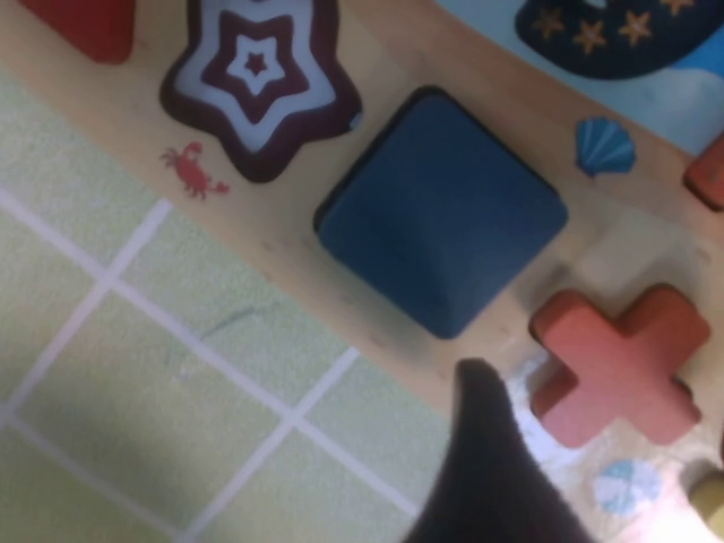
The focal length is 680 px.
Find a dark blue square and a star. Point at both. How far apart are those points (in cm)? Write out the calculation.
Dark blue square: pixel (441, 208), depth ≈ 13.1 cm
Star: pixel (261, 68), depth ≈ 13.2 cm
Offset in the image plane ≈ 4.4 cm
Depth offset = 13.2 − 13.1 = 0.1 cm
Straight-line distance = √(offset in the image plane² + depth offset²) = √(4.4² + 0.1²) = 4.4 cm
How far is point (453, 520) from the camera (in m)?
0.068
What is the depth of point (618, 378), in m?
0.137
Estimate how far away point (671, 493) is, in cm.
15.1
